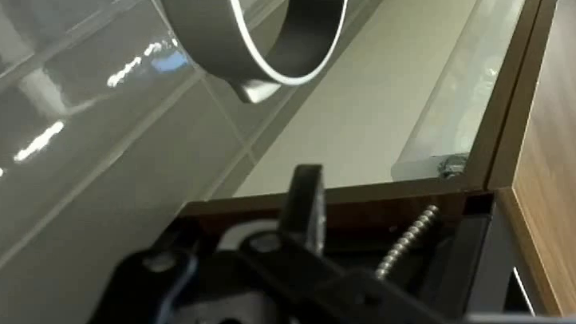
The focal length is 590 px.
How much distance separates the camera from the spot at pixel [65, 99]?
55.8cm

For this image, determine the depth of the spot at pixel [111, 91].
59.7cm

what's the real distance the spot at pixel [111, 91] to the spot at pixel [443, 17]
46.5cm

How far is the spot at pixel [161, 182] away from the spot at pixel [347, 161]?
19.4cm

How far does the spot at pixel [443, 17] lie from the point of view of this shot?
80.7cm

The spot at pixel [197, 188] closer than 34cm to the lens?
no

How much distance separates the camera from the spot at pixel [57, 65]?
55.4cm

